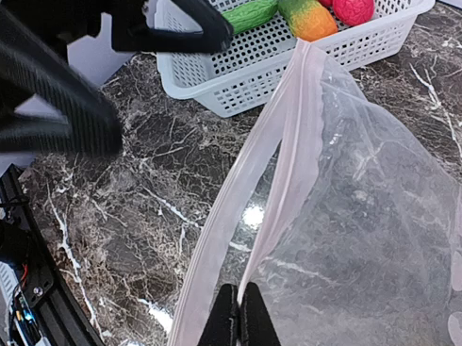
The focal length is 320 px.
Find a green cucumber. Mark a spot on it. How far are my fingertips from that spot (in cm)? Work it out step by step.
Where the fingertips would meet: at (239, 296), depth ≈ 9.4 cm
Green cucumber: at (249, 14), depth ≈ 49.4 cm
Forward = object depth - fingertip depth = 49.4 - 9.4 = 40.0 cm
Right of the fingertips ≈ 1.8 cm
Down from the fingertips ≈ -24.0 cm
Straight-line distance = sqrt(forward^2 + right^2 + down^2) = sqrt(40.0^2 + 1.8^2 + (-24.0)^2) = 46.7 cm
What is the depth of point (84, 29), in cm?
16.1
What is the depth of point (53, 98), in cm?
7.8
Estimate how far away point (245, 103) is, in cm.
40.7
